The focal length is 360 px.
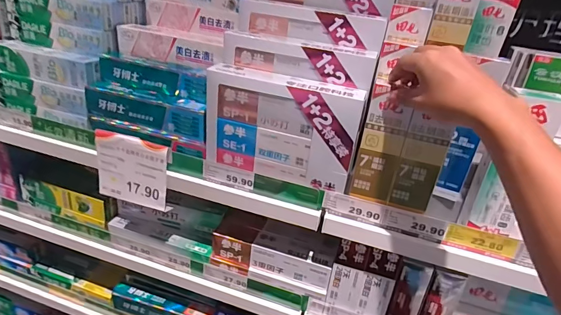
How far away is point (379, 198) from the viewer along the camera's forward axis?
537mm

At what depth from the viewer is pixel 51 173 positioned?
84.3 centimetres

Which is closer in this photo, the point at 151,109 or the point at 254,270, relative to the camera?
the point at 151,109

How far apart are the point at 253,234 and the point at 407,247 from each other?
0.28m

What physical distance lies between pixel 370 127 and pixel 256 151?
6.89 inches

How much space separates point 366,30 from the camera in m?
0.55

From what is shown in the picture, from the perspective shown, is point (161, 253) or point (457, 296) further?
point (161, 253)

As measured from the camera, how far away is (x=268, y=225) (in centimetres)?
71.3

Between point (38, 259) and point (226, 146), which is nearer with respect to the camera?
point (226, 146)

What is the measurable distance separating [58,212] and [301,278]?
54.9 cm

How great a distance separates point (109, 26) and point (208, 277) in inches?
19.93

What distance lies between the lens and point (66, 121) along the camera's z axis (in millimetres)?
689

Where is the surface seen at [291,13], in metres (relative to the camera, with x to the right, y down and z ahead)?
(0.018, -0.224, 0.564)

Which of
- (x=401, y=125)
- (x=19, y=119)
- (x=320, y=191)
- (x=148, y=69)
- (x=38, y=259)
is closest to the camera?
(x=401, y=125)

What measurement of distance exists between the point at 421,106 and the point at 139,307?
728 millimetres

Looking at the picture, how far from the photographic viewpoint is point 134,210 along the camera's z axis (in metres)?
0.77

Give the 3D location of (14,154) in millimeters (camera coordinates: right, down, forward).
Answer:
(-577, -7, 789)

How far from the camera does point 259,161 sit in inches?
22.39

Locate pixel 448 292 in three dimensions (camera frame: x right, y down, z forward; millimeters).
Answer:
(267, 215, 579)

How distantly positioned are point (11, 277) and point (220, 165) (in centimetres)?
76.4

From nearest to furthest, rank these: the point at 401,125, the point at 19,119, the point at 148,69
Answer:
the point at 401,125 → the point at 148,69 → the point at 19,119

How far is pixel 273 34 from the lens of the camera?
576 millimetres

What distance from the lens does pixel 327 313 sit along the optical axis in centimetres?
66.0
